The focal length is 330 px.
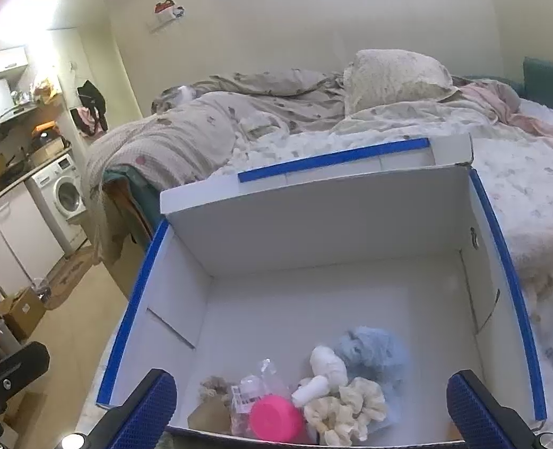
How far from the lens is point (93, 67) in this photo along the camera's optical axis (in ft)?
9.927

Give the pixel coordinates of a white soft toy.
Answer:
(325,372)

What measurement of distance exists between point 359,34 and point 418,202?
157.3 centimetres

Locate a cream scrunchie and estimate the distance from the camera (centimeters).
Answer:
(346, 409), 20.6 centimeters

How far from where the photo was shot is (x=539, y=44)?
1.026m

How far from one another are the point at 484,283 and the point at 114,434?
301 millimetres

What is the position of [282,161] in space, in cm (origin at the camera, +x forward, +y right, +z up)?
(98.2, 1.6, 19.3)

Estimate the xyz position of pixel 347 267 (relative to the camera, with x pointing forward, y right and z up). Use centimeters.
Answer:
(37.6, 8.4, -5.0)

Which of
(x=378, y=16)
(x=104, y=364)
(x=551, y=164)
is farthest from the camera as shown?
(x=378, y=16)

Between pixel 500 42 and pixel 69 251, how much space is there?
11.649 feet

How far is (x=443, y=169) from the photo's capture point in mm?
269

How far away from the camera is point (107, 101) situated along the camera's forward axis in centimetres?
317.8

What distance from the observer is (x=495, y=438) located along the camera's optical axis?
0.184ft

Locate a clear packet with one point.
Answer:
[256,385]

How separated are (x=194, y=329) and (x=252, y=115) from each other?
0.996 metres

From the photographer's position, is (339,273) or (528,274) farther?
(339,273)

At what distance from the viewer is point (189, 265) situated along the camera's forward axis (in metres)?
0.399

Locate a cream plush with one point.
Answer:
(537, 258)

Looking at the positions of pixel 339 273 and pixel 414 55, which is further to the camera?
pixel 414 55

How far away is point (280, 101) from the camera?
1480mm

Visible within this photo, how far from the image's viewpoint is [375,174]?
291mm
